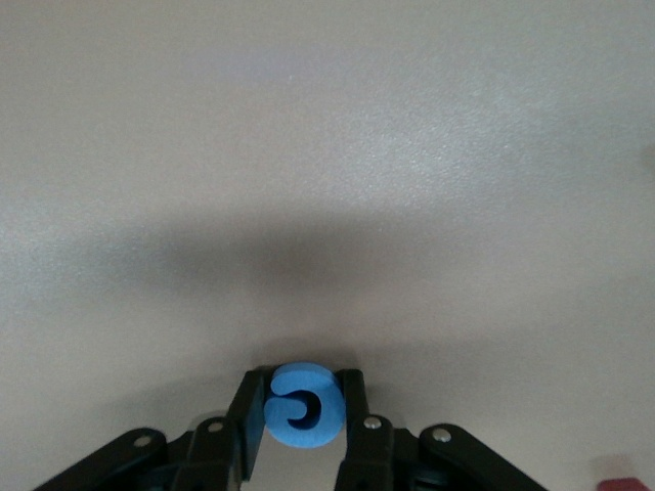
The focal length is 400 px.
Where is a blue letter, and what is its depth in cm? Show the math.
Pixel: (302, 407)
Opposite edges: (304, 362), (304, 448)
Span in the image = 448 - 362 = 86 px
Physical span: about 3.2 cm
Distance = focal length * physical span / span in the image = 400 * 3.2 / 86 = 14.9 cm
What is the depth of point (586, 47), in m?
0.141
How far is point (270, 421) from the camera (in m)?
0.150
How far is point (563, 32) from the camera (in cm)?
14.1
